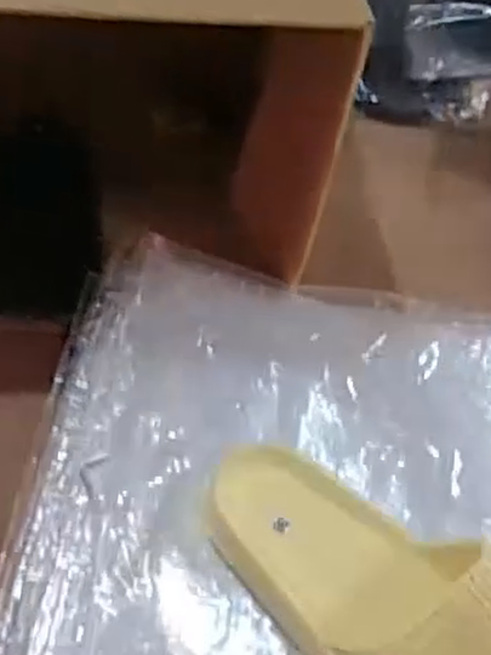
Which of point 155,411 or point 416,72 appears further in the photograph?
point 416,72

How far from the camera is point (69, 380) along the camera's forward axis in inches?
20.24

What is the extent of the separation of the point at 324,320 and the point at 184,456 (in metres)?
0.132

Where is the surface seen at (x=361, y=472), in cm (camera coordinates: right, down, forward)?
(7.0, 8.7, 53.1)

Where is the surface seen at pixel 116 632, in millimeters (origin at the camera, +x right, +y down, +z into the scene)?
(-66, 156, 446)

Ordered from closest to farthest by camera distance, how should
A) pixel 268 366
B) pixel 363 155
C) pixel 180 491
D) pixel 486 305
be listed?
1. pixel 180 491
2. pixel 268 366
3. pixel 486 305
4. pixel 363 155

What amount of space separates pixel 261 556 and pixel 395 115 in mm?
451

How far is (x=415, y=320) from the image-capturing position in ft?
1.933

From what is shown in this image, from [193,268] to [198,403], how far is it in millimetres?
91

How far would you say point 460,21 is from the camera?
2.106 feet

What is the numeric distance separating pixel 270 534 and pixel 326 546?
0.031m

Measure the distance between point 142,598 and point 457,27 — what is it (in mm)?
463

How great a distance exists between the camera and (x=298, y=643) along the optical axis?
0.458 metres

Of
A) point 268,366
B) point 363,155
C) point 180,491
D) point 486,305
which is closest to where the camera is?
point 180,491

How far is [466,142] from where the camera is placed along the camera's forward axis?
2.572 ft

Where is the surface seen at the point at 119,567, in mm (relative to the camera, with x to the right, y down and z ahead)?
(-67, 127, 462)

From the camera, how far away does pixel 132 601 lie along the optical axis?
0.456 m

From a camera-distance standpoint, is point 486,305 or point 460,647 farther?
point 486,305

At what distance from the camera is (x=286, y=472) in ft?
1.638

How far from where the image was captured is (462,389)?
21.82 inches

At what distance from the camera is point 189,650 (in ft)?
1.483

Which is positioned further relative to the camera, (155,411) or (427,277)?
(427,277)

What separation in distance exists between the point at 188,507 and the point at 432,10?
1.315 feet
